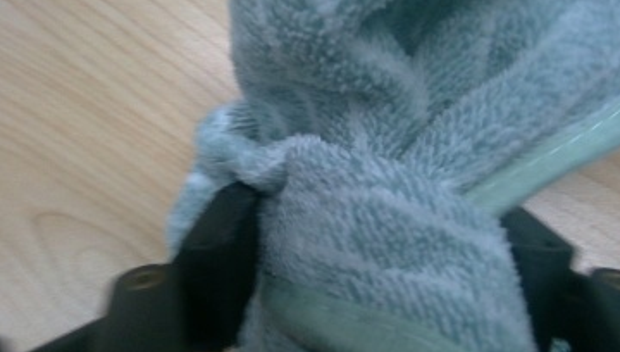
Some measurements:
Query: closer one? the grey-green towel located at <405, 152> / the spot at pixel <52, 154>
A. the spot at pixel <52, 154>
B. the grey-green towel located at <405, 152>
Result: B.
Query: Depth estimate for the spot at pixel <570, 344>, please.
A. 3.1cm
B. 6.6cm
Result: B.
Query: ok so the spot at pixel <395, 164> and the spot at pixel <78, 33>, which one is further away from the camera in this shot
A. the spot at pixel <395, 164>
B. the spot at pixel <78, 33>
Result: B.
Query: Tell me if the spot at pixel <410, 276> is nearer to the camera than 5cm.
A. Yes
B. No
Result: B.
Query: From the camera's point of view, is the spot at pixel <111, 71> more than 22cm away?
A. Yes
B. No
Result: B.
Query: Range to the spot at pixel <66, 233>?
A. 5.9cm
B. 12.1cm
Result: B.
